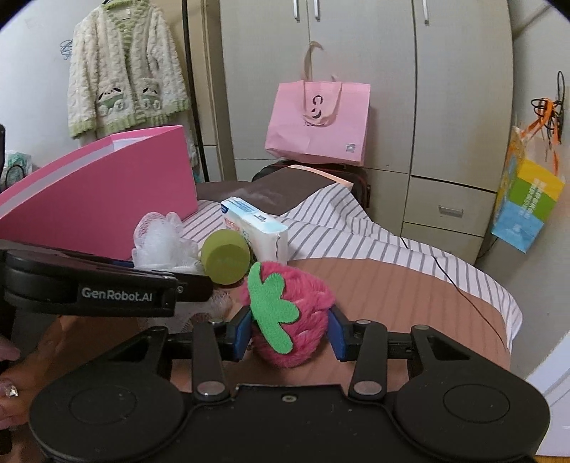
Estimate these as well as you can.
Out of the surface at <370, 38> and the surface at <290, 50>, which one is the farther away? I'd go with the surface at <290, 50>.
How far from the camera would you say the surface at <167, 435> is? Somewhere near 37 mm.
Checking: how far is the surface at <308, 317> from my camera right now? Looks like 137 mm.
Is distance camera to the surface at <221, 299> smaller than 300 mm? Yes.
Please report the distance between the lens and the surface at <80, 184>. 176 mm, roughly.
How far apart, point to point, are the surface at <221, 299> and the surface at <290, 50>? About 917 mm, straight-line.
